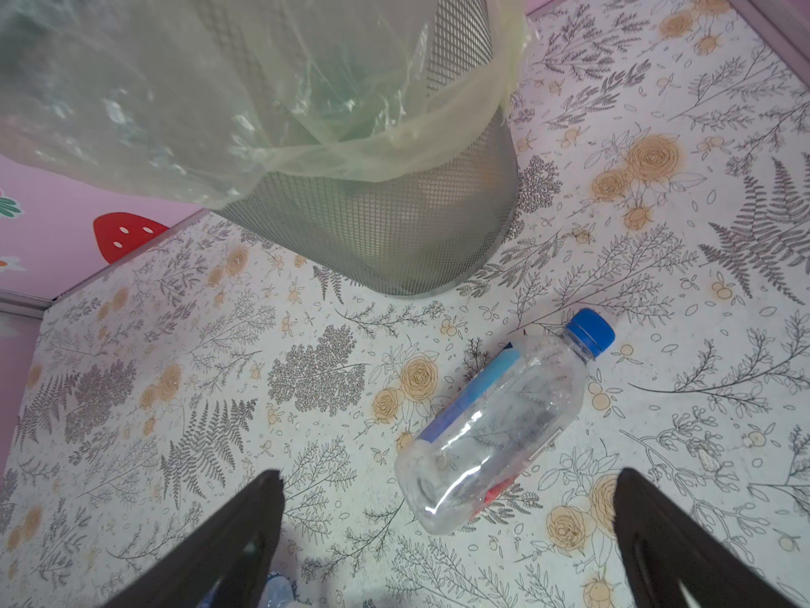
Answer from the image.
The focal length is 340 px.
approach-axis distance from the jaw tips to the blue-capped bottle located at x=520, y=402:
0.157 m
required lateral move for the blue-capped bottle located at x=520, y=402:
right
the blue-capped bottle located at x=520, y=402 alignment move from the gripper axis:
right 0.058 m / down 0.112 m
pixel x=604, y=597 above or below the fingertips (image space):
below
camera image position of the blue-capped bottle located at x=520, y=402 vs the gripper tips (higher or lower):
higher
